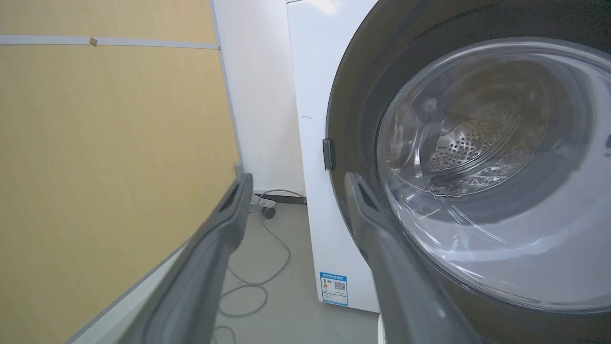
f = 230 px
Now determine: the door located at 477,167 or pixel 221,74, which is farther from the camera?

That would be pixel 221,74.

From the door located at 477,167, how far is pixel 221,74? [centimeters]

Close to 100.3 centimeters.

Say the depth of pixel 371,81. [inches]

Somewhere near 14.8 inches.

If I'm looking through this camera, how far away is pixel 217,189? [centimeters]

108.1 centimeters or so.

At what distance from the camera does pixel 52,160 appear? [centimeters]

I'd estimate 51.8 centimeters.

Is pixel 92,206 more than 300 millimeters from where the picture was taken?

yes

